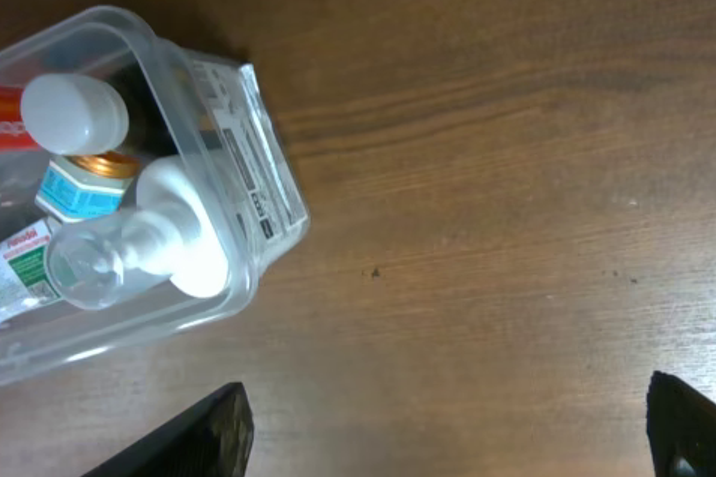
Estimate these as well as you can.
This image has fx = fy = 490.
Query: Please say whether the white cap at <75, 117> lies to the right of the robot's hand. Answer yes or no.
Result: No
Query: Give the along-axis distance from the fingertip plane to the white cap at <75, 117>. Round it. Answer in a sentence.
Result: Moving straight along its axis, the tool tip reaches the level of the white cap at <75, 117> after 0.11 m.
